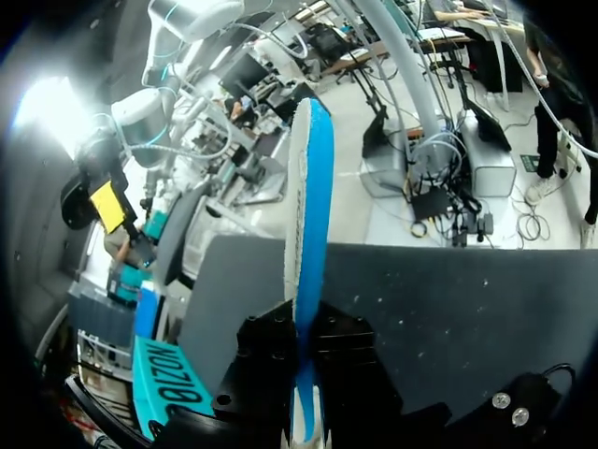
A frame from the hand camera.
Taking depth into account, what's the distance between pixel 249,147 and pixel 414,99? Use inches. Return JSON.
Answer:
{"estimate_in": 69.6}
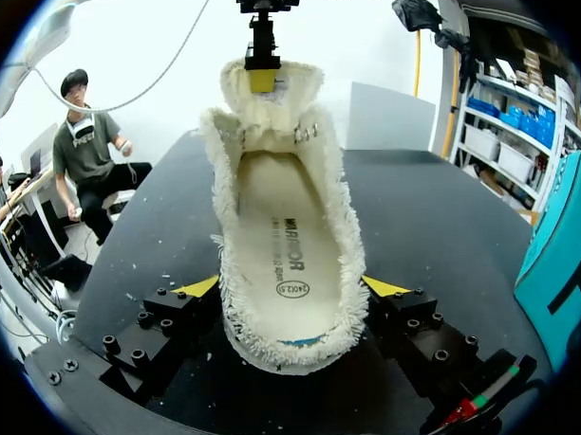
Taking depth into account, what's the distance between pixel 402,119 and pixel 178,150? Use inches. Return JSON.
Answer:
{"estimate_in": 20.2}
